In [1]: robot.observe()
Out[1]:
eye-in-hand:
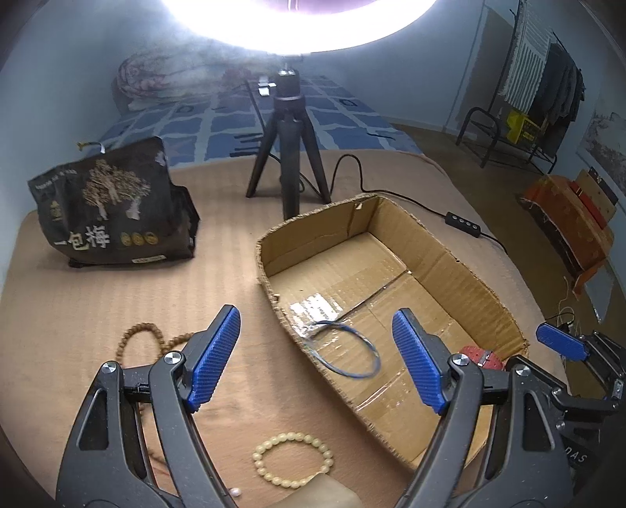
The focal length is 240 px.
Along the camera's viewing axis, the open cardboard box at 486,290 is 8 inches out.
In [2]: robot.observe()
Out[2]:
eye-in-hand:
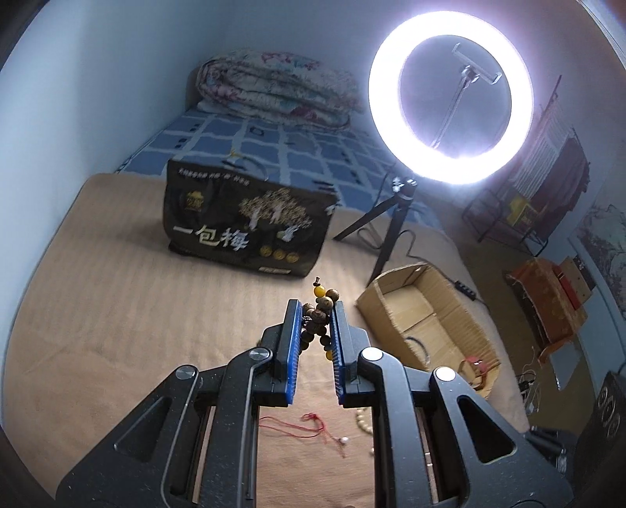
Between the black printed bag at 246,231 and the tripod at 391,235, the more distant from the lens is the tripod.
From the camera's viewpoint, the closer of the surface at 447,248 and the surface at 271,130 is the surface at 447,248.
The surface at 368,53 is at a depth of 42 inches.
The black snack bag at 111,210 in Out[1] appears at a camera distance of 7 inches.
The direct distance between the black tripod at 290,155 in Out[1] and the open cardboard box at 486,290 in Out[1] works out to 10 inches.
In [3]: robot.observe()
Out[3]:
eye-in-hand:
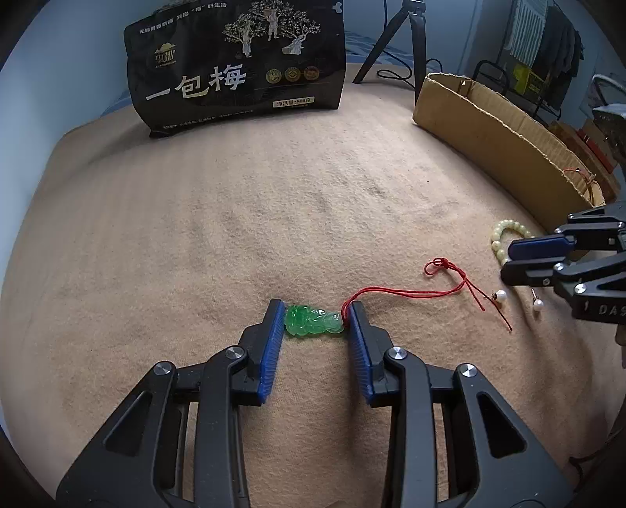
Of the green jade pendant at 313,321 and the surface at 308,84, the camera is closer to the green jade pendant at 313,321.
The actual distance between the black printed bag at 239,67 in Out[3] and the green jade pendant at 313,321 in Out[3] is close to 10 inches.
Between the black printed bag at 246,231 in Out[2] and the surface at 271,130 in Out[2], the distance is 27 inches.
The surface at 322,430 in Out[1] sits 6 inches from the camera.
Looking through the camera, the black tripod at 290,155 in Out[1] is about 9 inches away.
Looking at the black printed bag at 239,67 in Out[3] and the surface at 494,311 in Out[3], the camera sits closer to the surface at 494,311 in Out[3].
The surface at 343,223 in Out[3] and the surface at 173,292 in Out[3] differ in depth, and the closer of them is the surface at 173,292 in Out[3].
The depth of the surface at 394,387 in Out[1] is 7 inches.
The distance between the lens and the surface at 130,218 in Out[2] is 13 inches.
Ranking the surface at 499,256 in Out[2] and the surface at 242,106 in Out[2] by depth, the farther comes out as the surface at 499,256 in Out[2].
